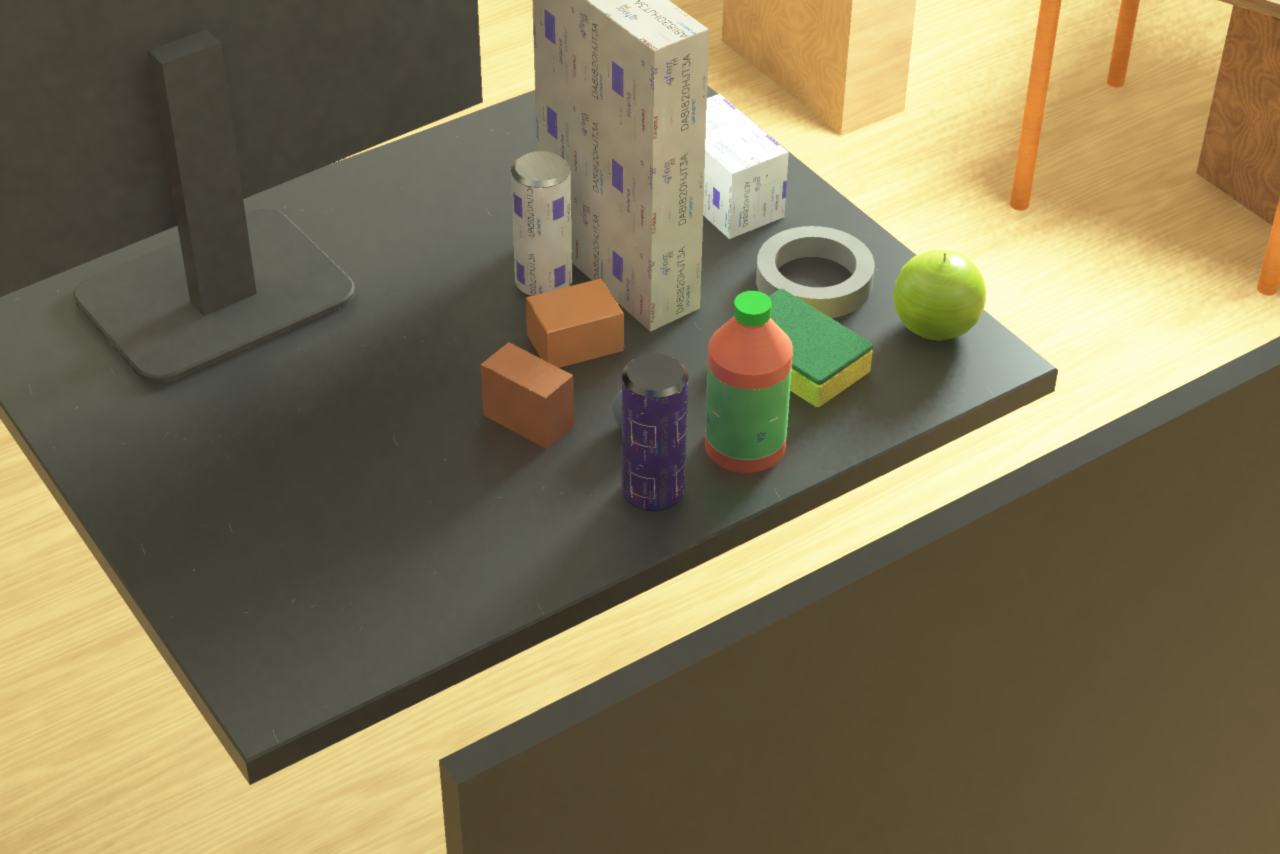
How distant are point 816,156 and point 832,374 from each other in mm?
1482

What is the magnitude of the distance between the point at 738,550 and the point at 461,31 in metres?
0.914

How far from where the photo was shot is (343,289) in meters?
2.020

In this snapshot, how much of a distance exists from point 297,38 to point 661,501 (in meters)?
0.520

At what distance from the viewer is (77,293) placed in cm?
201.3

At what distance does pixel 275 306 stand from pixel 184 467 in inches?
8.27

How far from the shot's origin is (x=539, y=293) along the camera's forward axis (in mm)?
2019

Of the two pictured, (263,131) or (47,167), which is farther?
(263,131)

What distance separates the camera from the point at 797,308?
1970 mm

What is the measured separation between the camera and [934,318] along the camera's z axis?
1.943 metres

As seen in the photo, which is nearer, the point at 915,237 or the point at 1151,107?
the point at 915,237

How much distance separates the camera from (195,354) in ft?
6.402

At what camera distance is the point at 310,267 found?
2.044m

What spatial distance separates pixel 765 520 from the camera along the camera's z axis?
1835 millimetres

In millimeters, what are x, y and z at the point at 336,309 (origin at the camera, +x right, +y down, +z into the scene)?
(-278, -108, 2011)

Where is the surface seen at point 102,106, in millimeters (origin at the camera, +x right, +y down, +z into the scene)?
(-448, -267, 1827)

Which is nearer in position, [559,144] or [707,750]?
[707,750]
